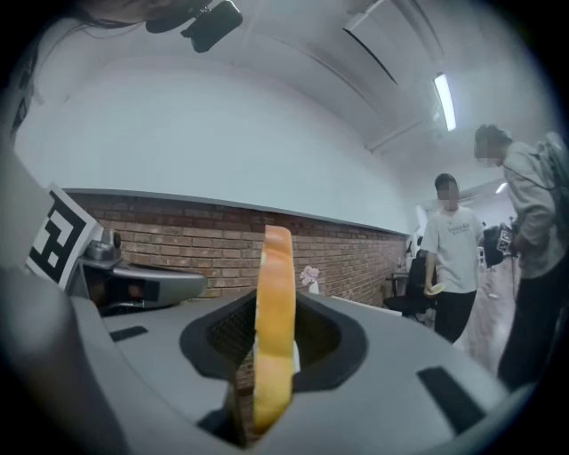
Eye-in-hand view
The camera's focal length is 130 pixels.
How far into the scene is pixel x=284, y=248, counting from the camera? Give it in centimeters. 10.0cm
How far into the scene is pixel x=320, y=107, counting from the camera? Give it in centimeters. 139.9cm
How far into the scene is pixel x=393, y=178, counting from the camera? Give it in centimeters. 226.9cm
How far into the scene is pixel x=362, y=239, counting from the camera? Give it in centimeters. 144.9cm
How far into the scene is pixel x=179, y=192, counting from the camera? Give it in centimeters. 56.6cm
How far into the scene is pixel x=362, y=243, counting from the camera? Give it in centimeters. 143.6cm
